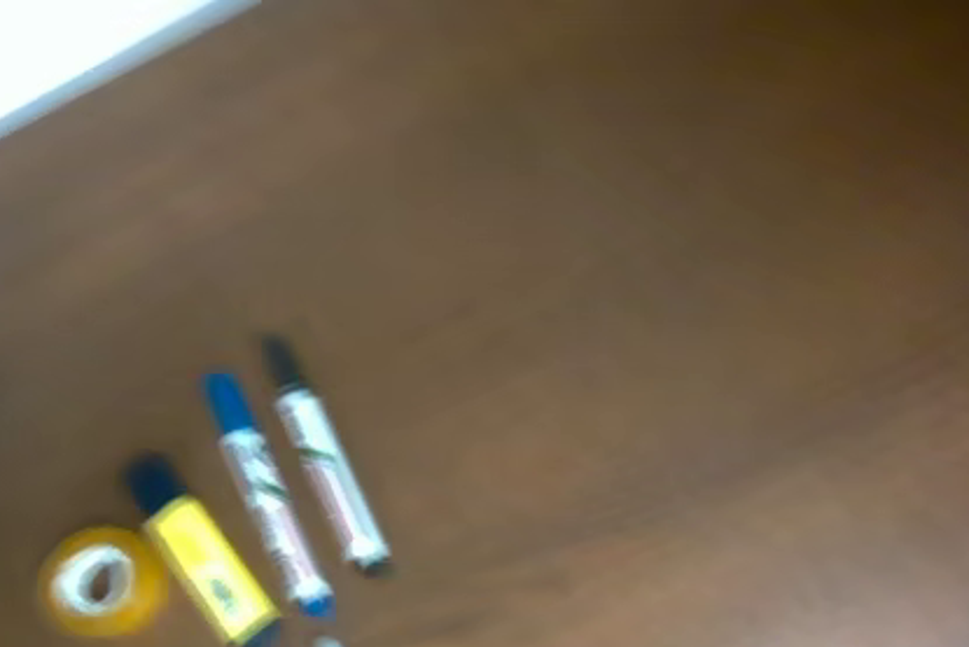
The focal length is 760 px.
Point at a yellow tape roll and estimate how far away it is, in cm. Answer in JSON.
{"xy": [101, 582], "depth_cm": 39.4}
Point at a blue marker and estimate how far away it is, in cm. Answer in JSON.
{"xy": [241, 442], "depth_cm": 39.3}
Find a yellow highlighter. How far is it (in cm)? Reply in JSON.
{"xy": [180, 529], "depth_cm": 38.2}
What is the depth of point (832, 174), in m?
0.396
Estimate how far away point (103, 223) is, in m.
0.463
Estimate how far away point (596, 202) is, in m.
0.413
